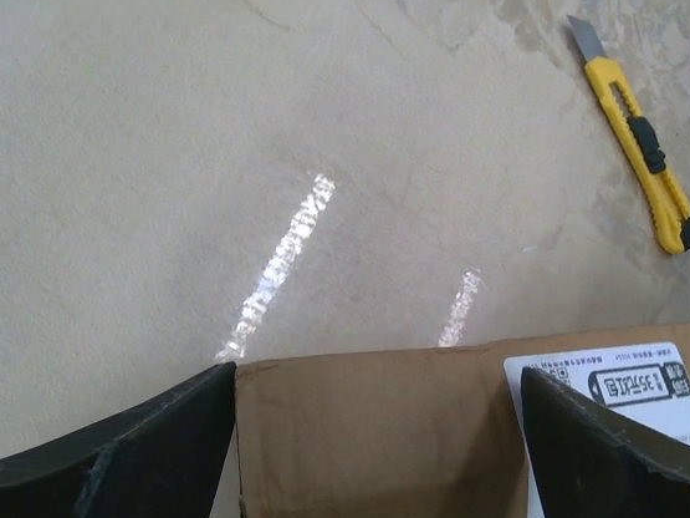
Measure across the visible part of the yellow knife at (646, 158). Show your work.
True size ≈ 15.1 cm
Endpoints: (588, 23), (686, 249)
Size in pixels = sqrt((686 - 588)^2 + (249 - 23)^2) = 246 px
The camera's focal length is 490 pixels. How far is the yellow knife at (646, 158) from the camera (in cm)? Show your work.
Depth = focal length * true size / size in pixels = 490 * 15.1 / 246 = 30.1 cm
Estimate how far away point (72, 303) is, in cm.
18.3
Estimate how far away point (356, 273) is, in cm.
22.5
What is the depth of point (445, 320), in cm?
23.7
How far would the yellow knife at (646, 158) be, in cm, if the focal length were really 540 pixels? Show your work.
Depth = focal length * true size / size in pixels = 540 * 15.1 / 246 = 33.1 cm
